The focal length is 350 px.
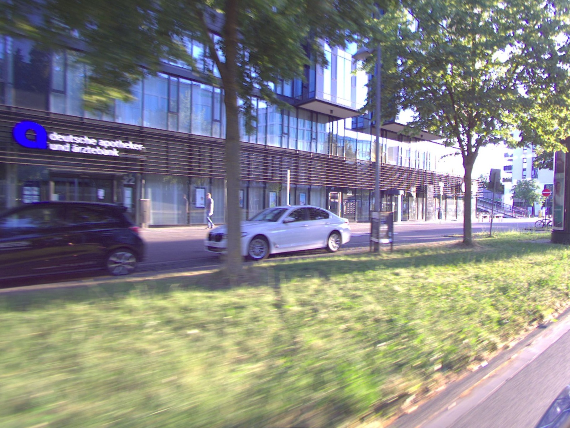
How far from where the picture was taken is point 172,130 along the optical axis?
1867 centimetres

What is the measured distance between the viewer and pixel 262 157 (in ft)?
76.7

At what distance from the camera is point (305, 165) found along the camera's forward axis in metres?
25.7

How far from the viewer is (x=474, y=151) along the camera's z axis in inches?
498

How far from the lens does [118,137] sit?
18.5 metres

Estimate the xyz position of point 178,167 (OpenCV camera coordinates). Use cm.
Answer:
(-589, -250, 1974)

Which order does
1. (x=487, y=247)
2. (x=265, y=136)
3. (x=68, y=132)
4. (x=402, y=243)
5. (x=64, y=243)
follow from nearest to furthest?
(x=64, y=243), (x=487, y=247), (x=402, y=243), (x=68, y=132), (x=265, y=136)

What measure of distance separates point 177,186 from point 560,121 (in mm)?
17129

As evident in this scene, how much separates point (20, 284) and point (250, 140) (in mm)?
17413

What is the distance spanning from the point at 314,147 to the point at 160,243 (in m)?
15.8

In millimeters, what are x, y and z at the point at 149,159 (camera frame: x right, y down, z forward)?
(-7069, -2758, 18707)

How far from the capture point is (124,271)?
7.06 meters

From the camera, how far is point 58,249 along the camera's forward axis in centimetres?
634

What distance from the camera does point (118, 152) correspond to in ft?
68.4

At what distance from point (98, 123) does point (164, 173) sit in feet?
12.1

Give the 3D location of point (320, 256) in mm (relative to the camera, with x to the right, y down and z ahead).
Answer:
(897, 1055, 8999)

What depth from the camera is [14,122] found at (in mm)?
14969

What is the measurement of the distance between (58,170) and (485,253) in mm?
16379

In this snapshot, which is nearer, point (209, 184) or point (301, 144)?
point (209, 184)

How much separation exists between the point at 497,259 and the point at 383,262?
342 centimetres

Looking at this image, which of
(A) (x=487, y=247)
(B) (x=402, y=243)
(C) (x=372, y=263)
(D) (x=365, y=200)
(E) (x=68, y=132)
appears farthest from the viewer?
(D) (x=365, y=200)

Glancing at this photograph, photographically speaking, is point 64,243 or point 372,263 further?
point 372,263

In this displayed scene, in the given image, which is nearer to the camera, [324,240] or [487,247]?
[324,240]
